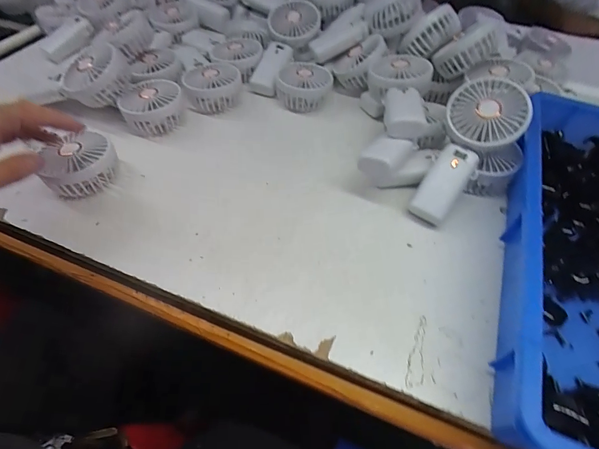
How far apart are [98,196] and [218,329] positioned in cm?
23.4

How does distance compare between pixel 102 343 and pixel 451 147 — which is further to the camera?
pixel 102 343

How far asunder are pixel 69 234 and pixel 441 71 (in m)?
0.564

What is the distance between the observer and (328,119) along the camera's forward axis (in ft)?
1.880

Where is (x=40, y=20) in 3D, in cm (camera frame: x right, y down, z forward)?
(-48.1, -38.0, 63.1)

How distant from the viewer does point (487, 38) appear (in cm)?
47.5

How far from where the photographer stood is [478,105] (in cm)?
39.3

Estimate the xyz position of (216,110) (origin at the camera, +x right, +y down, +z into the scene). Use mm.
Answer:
(-132, -180, 538)

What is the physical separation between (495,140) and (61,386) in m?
0.616

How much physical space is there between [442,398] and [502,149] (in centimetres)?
29.5

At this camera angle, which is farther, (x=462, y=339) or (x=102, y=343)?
(x=102, y=343)

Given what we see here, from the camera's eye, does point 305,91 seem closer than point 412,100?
No

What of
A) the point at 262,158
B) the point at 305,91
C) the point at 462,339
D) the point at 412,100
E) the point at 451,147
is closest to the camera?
the point at 462,339

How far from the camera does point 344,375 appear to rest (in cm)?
31.1

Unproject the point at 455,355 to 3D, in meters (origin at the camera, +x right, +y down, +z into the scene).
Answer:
(0.145, 0.121, 0.314)

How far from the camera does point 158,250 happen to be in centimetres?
38.9

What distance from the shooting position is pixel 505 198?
1.425 ft

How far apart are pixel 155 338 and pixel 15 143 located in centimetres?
28.1

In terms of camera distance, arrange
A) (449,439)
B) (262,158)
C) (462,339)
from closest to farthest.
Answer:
(449,439) < (462,339) < (262,158)

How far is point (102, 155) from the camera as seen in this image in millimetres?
410

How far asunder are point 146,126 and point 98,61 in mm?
100

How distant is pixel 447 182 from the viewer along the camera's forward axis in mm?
405

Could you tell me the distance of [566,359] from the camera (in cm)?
30.9
